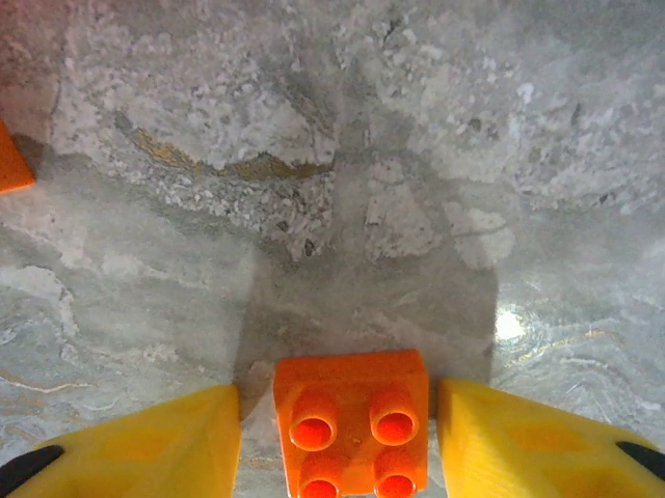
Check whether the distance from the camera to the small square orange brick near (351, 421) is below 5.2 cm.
no
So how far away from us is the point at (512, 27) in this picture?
approximately 6.9 cm
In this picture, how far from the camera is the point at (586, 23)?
approximately 6.9 cm
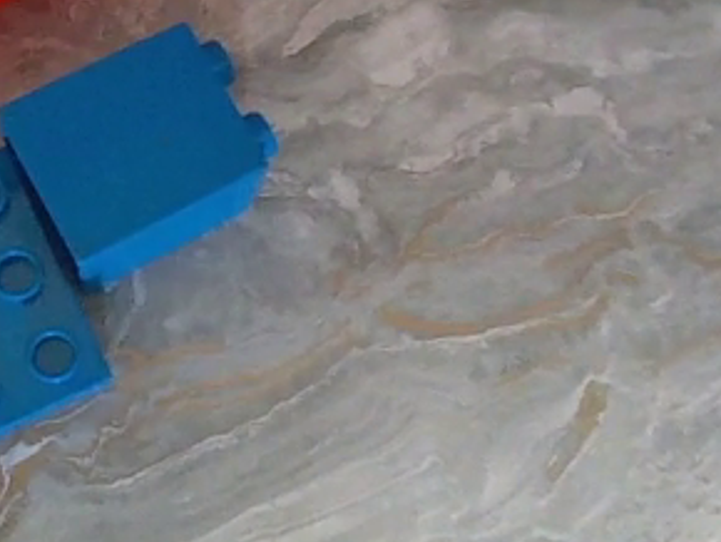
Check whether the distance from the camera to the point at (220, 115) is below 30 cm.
yes
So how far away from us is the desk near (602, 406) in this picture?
approximately 21.5 cm
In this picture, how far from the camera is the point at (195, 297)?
approximately 19.8 cm
